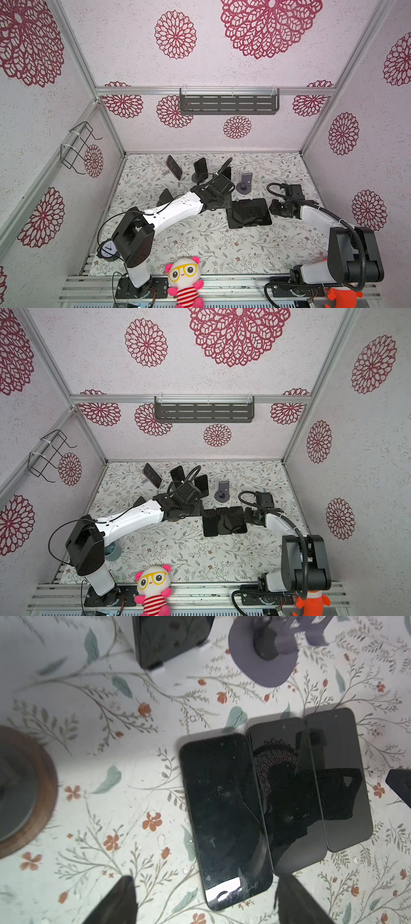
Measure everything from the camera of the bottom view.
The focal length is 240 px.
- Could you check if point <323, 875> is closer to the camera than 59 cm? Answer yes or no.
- Yes.
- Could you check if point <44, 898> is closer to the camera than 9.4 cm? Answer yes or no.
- No.
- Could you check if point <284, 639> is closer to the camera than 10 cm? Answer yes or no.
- No.
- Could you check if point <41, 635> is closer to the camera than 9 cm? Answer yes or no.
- No.
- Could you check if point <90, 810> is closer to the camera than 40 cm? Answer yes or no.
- Yes.
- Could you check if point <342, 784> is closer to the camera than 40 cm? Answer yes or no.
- Yes.
